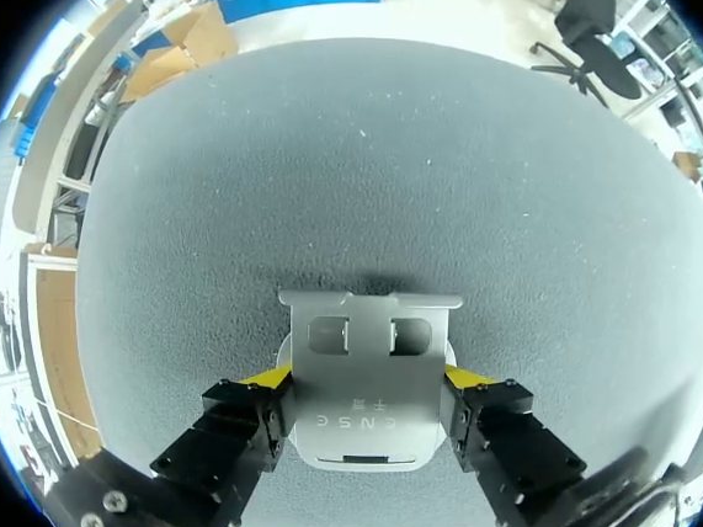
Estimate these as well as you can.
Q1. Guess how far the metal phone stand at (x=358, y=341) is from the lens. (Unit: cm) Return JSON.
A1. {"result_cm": 9.1}

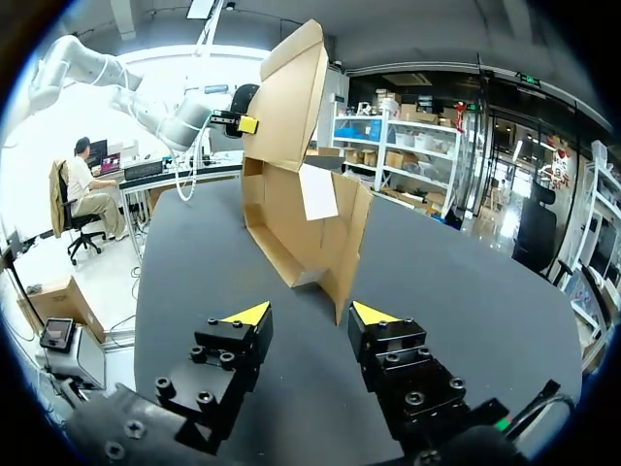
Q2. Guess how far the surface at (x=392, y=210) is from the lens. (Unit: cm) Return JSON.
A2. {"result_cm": 57.9}

